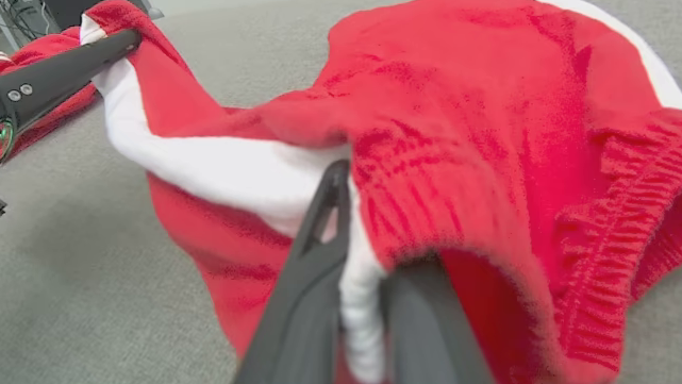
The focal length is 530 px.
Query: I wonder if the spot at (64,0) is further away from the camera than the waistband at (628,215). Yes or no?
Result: Yes.
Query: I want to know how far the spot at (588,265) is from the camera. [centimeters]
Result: 14.3 centimeters.
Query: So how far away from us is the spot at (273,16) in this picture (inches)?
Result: 19.2 inches.
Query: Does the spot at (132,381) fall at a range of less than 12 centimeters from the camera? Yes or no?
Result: No.
